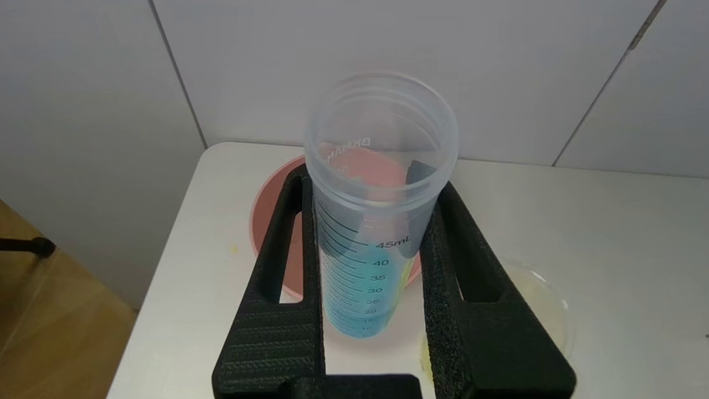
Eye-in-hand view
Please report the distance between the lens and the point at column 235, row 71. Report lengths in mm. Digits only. 391
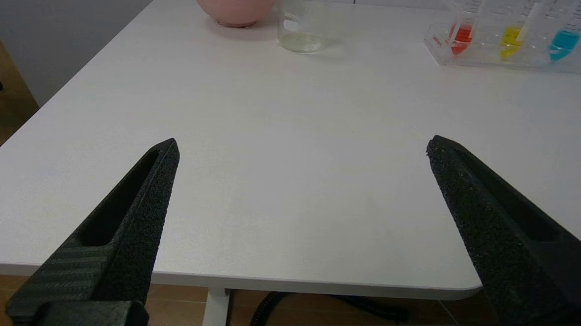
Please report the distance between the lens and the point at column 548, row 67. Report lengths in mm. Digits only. 472
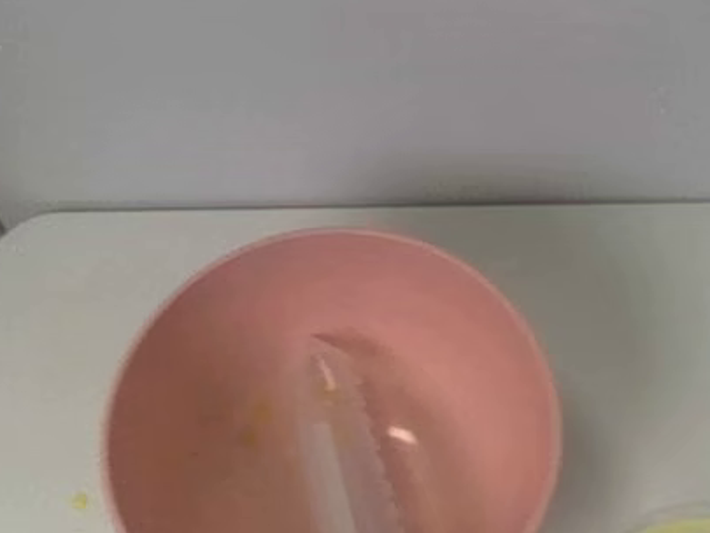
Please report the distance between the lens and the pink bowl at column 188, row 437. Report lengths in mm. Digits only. 423
